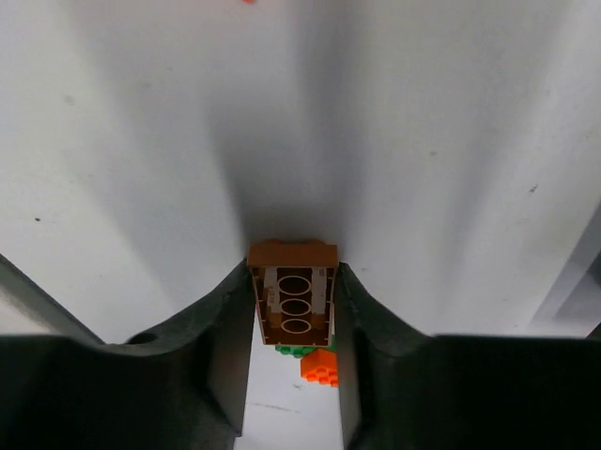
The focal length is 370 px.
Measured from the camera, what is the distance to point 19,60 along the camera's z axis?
86 millimetres

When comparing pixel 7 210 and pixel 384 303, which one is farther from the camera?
pixel 384 303

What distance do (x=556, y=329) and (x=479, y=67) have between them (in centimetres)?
18.2

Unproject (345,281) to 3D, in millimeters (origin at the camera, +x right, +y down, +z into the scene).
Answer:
(12, 19, 122)

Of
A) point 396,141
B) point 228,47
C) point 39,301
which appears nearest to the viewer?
point 228,47

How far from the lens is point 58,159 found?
107 mm

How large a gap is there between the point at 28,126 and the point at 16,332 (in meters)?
0.121

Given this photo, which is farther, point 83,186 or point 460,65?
point 83,186

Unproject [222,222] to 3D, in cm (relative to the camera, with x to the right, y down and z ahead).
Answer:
(-3.0, 0.0, 13.0)

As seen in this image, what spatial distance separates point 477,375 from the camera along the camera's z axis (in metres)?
0.032

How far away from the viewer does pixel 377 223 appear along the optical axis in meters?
0.134

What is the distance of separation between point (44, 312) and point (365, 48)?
0.580 feet

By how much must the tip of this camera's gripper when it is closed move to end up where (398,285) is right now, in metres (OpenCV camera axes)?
(0.046, 0.010, 0.016)

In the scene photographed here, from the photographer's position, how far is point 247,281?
11.8 cm

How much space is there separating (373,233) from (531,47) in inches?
2.93

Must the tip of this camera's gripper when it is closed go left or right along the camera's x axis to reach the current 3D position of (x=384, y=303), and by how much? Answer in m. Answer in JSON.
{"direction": "right", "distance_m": 0.042}

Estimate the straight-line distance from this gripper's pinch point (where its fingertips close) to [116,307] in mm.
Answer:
87

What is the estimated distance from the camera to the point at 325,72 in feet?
0.302

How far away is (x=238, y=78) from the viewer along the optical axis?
9.2 centimetres

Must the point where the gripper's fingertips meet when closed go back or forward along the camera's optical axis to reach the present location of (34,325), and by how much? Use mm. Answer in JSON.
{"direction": "forward", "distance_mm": 19}

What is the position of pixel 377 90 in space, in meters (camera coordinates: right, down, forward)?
(0.018, -0.035, 0.096)

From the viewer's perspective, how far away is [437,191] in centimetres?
12.4

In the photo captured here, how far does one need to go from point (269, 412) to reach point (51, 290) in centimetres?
12.3

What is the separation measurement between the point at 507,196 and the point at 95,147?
13.3 cm

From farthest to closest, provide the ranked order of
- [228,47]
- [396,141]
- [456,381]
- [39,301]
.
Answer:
[39,301] → [396,141] → [228,47] → [456,381]

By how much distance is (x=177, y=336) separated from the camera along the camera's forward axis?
0.234 ft

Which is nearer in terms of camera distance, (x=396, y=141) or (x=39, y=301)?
(x=396, y=141)
